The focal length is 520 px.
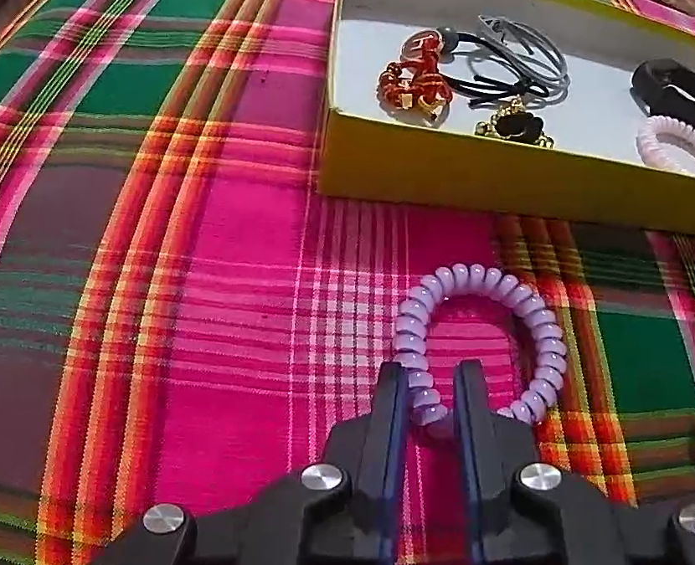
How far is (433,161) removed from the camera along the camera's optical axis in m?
0.155

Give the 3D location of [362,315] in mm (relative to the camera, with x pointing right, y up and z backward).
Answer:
(4, -9, -148)

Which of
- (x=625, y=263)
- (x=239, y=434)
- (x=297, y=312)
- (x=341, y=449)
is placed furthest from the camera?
(x=625, y=263)

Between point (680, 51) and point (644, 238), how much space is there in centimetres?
17.9

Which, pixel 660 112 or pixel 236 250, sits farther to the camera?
pixel 660 112

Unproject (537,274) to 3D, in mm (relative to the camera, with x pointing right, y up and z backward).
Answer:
(63, 2, -163)

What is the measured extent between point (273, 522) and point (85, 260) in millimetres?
108

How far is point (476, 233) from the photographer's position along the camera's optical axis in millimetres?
170

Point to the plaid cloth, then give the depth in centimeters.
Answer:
(104, 203), 15.7 centimeters

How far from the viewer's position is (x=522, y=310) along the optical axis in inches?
5.91

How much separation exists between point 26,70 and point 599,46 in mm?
313

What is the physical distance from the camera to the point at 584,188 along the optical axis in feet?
0.534

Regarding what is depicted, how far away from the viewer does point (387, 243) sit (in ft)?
0.535

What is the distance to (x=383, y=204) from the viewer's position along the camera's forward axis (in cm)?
17.2

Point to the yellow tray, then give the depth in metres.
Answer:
[523,181], 0.161 metres

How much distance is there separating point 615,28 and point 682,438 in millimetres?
242

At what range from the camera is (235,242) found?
0.156 meters

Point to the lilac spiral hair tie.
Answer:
(482, 328)

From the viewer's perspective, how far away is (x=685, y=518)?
2.34 inches

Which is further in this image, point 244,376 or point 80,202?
point 80,202
